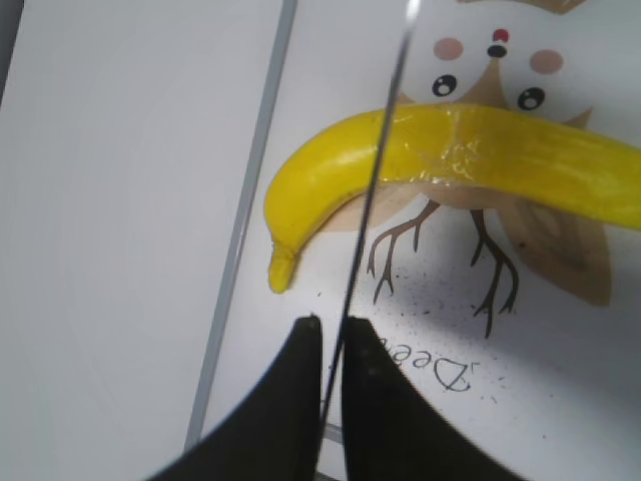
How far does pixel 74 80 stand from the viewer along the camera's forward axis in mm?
299

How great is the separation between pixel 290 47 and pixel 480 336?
0.559ft

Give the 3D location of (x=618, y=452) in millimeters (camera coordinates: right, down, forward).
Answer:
(126, 96, 211)

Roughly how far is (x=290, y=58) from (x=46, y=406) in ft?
0.843

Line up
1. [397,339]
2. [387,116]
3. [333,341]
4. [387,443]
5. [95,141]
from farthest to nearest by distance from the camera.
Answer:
[95,141], [397,339], [387,116], [333,341], [387,443]

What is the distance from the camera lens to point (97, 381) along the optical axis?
296 millimetres

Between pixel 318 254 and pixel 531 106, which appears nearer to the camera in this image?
pixel 531 106

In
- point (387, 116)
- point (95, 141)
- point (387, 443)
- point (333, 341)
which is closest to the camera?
point (387, 443)

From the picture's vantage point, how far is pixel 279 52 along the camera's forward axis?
0.841 ft

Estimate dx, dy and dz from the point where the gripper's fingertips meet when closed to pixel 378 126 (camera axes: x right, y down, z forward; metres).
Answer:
(0.021, -0.074, 0.085)

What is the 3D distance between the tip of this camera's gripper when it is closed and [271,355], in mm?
143

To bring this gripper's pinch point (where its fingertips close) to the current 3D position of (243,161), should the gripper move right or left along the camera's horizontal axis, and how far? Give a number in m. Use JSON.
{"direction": "left", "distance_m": 0.045}

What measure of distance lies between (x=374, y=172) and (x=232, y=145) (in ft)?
0.312

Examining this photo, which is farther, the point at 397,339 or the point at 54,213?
the point at 54,213

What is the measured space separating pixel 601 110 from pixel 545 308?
0.290ft

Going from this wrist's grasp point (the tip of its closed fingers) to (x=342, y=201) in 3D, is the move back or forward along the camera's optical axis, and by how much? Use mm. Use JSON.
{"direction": "forward", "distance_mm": 104}

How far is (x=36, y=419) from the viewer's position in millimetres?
310

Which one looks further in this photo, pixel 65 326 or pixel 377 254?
pixel 65 326

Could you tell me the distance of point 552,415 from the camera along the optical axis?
218 mm

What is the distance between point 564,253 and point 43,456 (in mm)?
322

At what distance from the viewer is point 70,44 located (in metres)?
0.300

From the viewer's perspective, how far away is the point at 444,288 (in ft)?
0.756

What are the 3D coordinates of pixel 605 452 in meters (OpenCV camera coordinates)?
(0.121, 0.097, 0.212)

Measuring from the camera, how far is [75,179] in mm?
299

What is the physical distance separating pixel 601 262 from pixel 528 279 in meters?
0.030

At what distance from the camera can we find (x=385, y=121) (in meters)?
0.204

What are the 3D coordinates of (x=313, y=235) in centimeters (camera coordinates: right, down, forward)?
(-0.5, 0.5, 24.9)
